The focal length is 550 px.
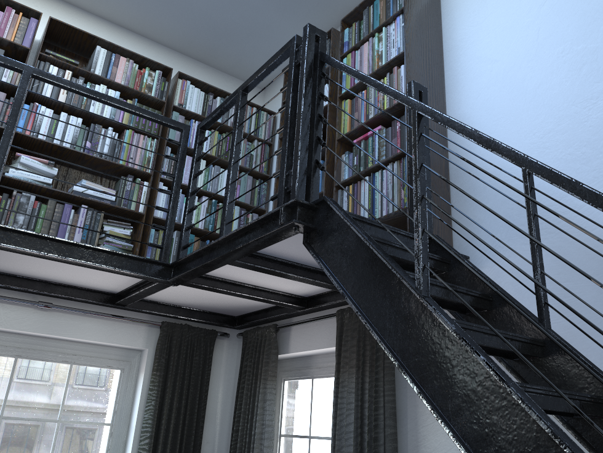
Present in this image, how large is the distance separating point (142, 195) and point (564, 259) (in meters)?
2.93

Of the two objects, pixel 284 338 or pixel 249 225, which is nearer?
pixel 249 225

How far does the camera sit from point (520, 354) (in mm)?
1192

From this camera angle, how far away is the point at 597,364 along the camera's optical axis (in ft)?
6.17

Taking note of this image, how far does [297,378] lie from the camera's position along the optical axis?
3518 mm

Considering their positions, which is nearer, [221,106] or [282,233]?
[282,233]

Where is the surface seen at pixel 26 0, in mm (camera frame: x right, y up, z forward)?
(-1909, 1564, 3735)

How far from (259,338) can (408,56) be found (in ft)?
6.48

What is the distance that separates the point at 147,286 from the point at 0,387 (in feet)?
3.61

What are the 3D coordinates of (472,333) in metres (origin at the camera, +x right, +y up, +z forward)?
(0.49, -0.31, 1.58)

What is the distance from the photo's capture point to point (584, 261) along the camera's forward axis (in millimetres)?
2007

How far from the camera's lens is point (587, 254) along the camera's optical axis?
2.00 metres

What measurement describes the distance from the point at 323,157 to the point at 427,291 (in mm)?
1891

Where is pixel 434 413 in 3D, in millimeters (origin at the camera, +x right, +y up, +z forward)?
(318, -446, 1324)

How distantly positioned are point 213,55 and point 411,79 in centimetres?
220

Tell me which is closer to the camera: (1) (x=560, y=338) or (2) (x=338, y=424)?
(1) (x=560, y=338)

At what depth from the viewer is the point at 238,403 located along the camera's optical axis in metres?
3.54

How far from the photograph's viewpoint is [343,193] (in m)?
2.92

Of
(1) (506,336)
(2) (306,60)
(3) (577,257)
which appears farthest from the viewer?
(2) (306,60)

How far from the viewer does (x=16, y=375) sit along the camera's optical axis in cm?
328

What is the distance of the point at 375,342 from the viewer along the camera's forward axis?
265 centimetres

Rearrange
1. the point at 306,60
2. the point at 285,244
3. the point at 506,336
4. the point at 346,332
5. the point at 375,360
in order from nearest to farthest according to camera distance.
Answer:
the point at 506,336
the point at 306,60
the point at 285,244
the point at 375,360
the point at 346,332

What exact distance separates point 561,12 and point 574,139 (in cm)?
63
